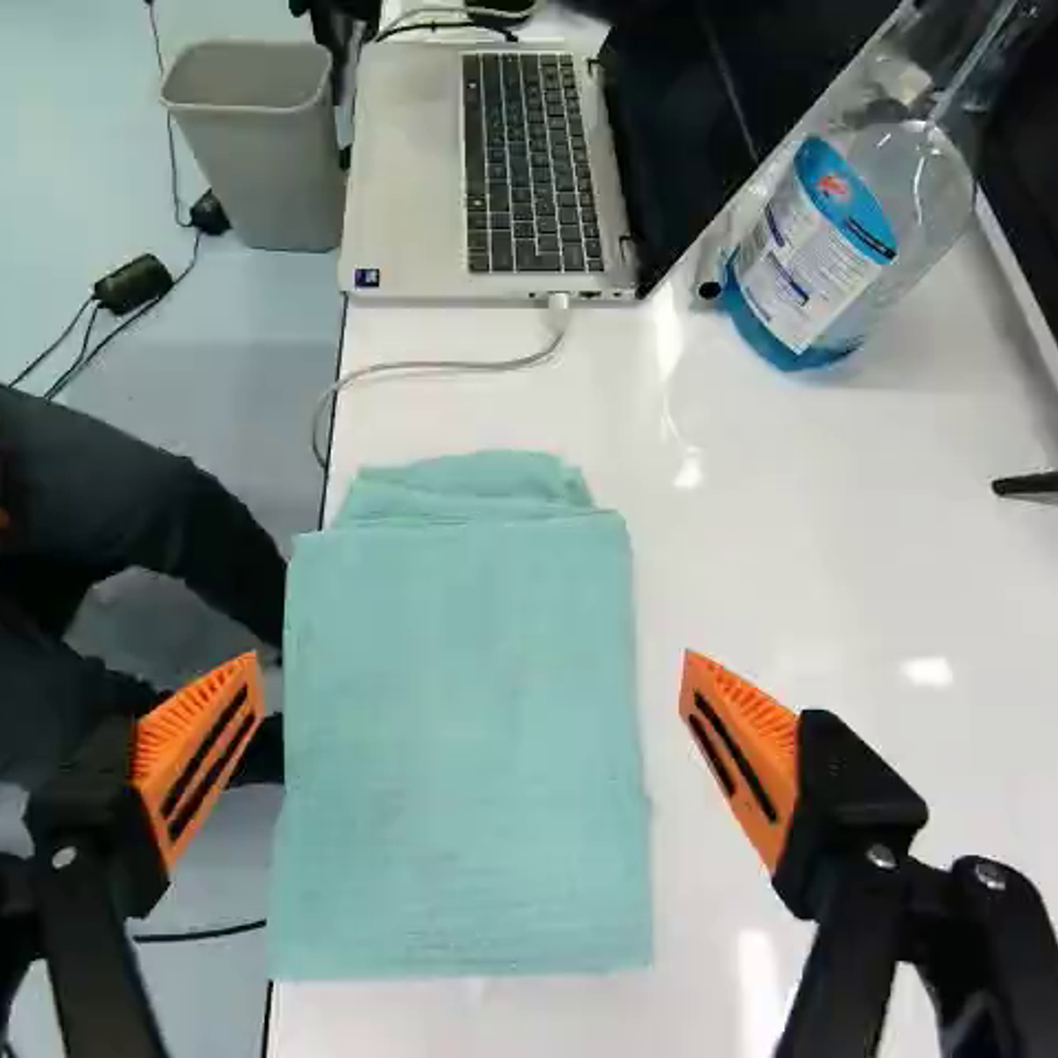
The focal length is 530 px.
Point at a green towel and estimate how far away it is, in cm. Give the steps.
Position in the image: (466, 794)
Edges: (451, 458), (462, 976)
Size in pixels = sqrt((462 - 451)^2 + (976 - 458)^2) = 518 px
Physical size: about 27.4 cm
Depth = focal length * physical size / size in pixels = 530 * 27.4 / 518 = 28.0 cm
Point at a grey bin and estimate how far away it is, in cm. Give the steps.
Position in the image: (258, 139)
Edges: (190, 146), (336, 146)
Size in pixels = 336 - 190 = 146 px
Physical size: about 32.8 cm
Depth = focal length * physical size / size in pixels = 530 * 32.8 / 146 = 119.1 cm
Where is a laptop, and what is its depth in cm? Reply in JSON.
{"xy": [497, 177], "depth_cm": 42.7}
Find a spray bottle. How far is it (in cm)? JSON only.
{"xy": [849, 230], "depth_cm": 29.1}
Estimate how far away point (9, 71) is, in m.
1.780
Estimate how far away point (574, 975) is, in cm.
24.7
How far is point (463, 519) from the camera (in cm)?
32.5
